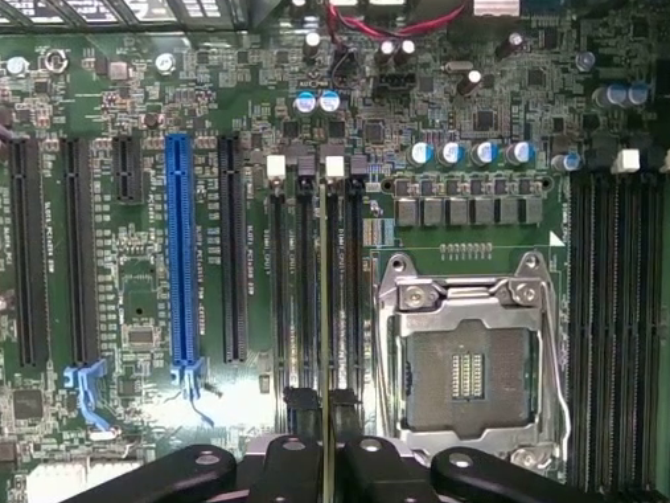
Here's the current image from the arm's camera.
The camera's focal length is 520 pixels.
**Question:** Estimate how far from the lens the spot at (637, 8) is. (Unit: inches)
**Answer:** 8.7 inches.

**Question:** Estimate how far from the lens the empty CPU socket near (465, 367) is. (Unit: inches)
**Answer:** 8.8 inches.

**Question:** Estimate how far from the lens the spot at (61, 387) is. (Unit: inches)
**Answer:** 8.2 inches.

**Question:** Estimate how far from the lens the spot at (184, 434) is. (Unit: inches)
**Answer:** 8.5 inches.

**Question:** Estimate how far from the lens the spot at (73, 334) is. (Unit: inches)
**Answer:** 7.9 inches.

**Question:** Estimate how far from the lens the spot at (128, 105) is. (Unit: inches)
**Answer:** 8.0 inches.

